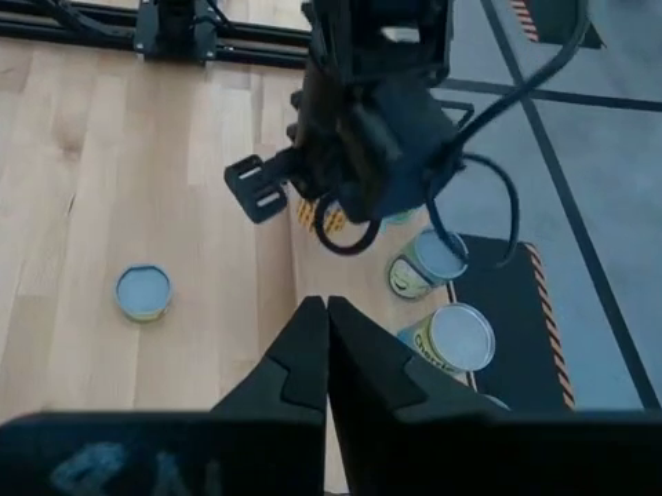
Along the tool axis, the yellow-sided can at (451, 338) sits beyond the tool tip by 28.2 cm.
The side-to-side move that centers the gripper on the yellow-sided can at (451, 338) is 16.3 cm to the right.
